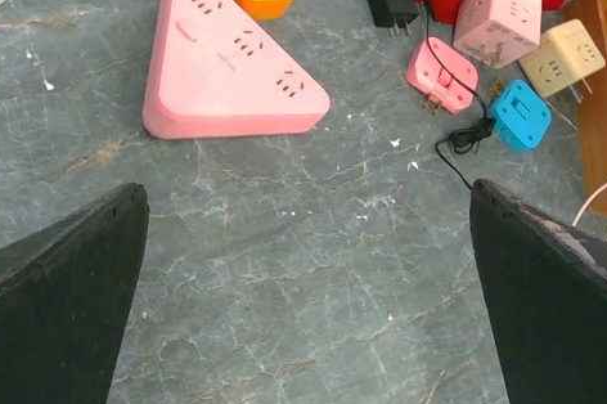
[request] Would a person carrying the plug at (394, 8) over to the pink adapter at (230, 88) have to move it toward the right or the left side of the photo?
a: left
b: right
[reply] a
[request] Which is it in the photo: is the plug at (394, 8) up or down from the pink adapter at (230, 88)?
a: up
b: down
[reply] a
